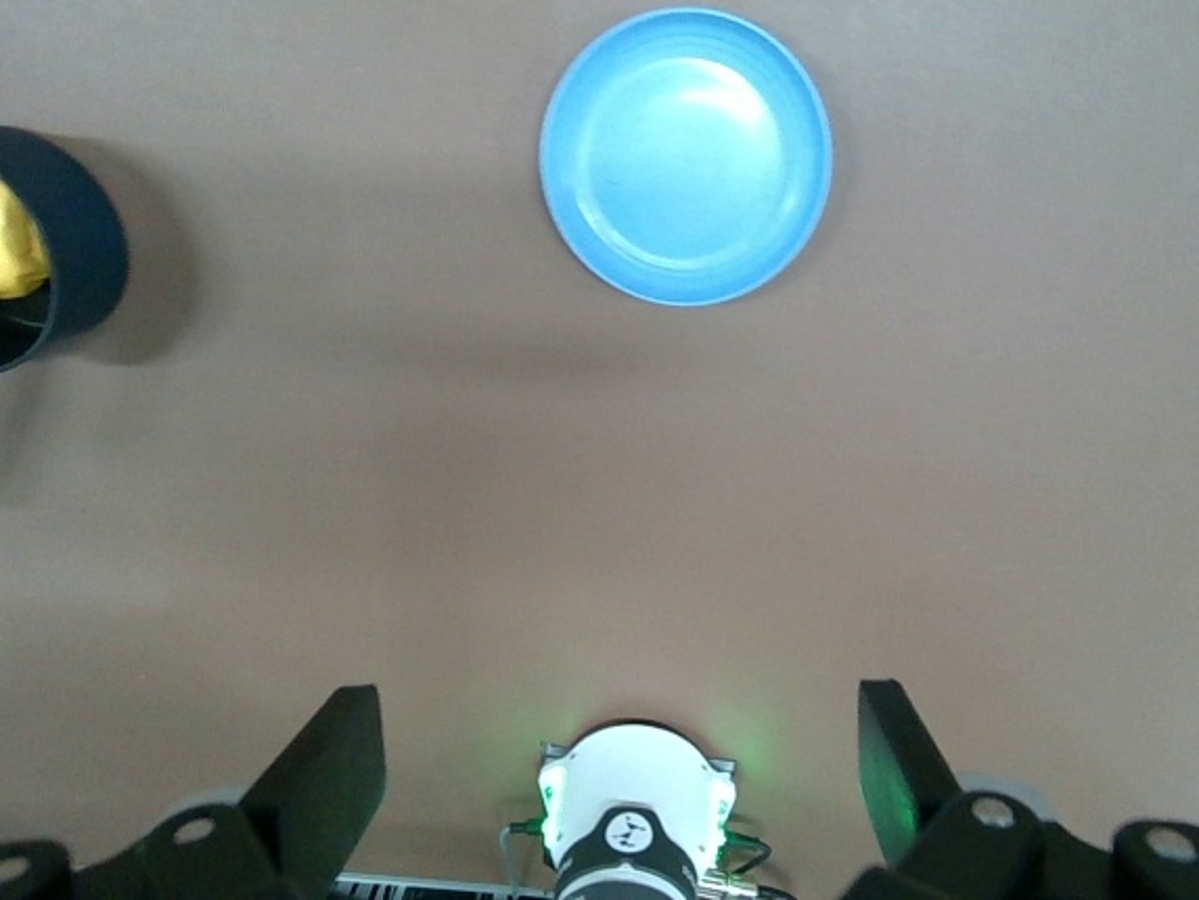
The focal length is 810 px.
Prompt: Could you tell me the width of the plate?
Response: About 19.9 centimetres across.

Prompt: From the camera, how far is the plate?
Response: Close to 56.1 centimetres.

